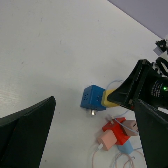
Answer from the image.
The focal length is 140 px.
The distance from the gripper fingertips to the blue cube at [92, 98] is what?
227 mm
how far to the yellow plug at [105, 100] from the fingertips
191 mm
